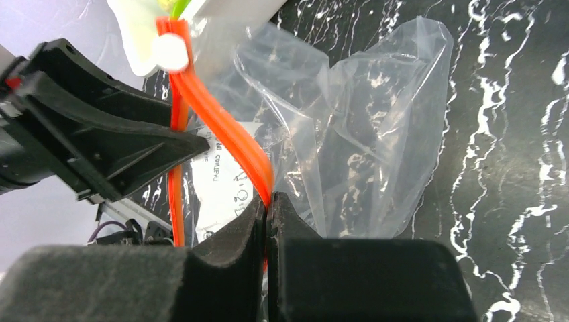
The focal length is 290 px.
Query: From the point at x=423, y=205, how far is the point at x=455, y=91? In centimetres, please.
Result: 13.8
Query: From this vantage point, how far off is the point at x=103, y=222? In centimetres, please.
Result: 74.2
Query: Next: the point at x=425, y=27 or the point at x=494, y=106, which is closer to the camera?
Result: point at x=494, y=106
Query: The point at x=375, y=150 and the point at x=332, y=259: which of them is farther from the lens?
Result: point at x=375, y=150
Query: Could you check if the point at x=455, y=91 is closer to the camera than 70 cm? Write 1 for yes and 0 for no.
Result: 1
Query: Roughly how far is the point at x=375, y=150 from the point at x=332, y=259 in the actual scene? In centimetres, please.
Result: 32.3
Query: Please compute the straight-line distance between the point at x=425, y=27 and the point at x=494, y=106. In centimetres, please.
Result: 12.9
